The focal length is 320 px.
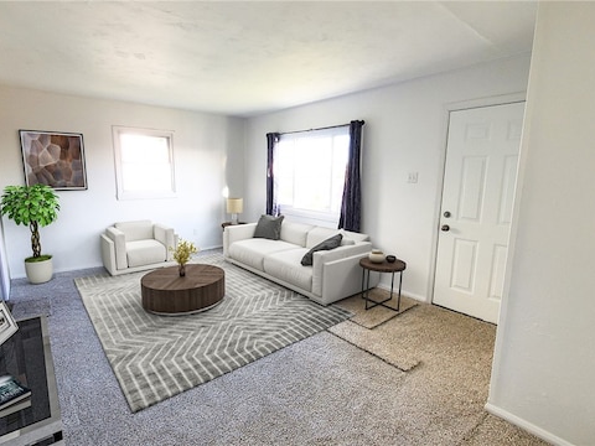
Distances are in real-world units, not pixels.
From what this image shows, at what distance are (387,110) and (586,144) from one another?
7.86 ft

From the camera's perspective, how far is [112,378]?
7.11 feet

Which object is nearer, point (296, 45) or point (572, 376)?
point (572, 376)

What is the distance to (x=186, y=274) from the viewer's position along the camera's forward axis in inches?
138

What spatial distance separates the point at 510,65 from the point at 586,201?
1.83m

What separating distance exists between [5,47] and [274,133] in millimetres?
3353

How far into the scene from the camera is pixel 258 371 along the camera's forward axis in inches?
90.2

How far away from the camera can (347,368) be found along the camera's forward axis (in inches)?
92.6

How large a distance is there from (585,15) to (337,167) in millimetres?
3059

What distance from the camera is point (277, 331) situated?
9.37 feet

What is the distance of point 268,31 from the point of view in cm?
227

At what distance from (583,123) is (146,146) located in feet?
16.9

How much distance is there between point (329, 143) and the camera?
179 inches

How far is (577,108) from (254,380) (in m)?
2.42

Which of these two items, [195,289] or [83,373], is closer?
[83,373]

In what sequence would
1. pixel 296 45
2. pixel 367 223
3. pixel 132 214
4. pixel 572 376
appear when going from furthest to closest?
1. pixel 132 214
2. pixel 367 223
3. pixel 296 45
4. pixel 572 376

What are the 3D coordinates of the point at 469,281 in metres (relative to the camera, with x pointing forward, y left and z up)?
(3.26, -1.75, -0.60)

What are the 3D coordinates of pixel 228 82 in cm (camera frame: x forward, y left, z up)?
(354, 78, 158)

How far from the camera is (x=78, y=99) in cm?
427

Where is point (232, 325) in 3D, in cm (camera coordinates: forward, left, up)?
(295, 61, -96)

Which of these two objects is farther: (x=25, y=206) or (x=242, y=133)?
(x=242, y=133)

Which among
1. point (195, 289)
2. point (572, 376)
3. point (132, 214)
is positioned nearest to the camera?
point (572, 376)

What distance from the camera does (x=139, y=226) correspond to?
4849 mm
